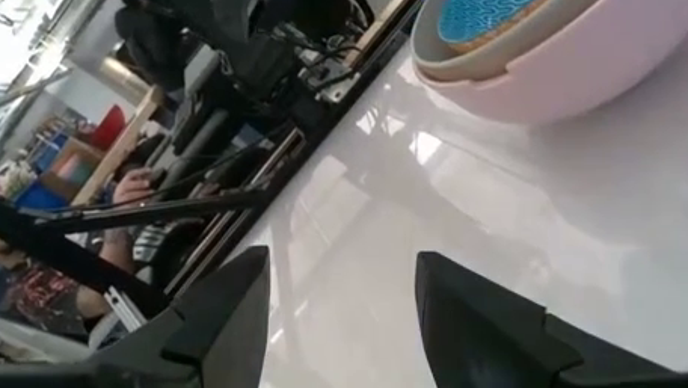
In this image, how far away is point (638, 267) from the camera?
247mm

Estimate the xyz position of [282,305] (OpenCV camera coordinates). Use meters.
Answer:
(-0.064, 0.114, 0.497)

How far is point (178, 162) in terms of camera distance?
998mm

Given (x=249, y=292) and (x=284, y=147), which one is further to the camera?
(x=284, y=147)

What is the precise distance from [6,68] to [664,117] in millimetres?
4220

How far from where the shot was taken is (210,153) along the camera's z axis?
3.235 feet

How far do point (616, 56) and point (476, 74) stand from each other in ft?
0.241

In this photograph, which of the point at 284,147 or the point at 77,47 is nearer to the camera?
the point at 284,147

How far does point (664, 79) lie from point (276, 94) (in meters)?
0.432

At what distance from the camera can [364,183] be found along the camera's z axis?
1.734 feet

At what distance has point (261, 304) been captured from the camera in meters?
0.096

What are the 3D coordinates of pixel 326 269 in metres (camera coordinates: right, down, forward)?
(-0.018, 0.073, 0.476)

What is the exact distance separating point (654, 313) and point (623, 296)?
16mm

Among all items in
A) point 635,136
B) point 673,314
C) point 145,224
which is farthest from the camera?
point 145,224

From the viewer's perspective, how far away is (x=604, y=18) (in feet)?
0.820

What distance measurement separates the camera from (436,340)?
0.313 feet

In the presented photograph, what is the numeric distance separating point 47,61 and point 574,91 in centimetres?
416.2

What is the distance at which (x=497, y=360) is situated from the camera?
0.244 ft

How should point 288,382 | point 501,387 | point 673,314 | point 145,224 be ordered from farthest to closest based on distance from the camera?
point 145,224
point 288,382
point 673,314
point 501,387

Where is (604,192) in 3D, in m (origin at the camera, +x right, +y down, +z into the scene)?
(0.146, -0.001, 0.290)

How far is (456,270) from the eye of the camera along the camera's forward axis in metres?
0.093

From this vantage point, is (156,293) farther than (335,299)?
Yes

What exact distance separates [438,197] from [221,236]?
404 millimetres
